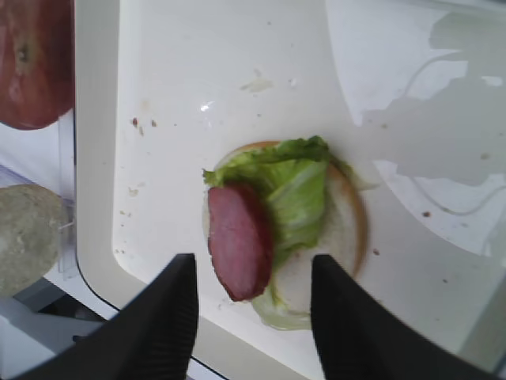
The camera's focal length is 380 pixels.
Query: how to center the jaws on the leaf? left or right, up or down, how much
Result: 0.7 inches right and 0.2 inches up
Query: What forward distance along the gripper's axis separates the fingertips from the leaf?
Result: 1.9 inches
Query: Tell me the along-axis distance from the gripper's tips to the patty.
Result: 2.1 inches
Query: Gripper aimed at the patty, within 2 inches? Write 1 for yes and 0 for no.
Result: 1
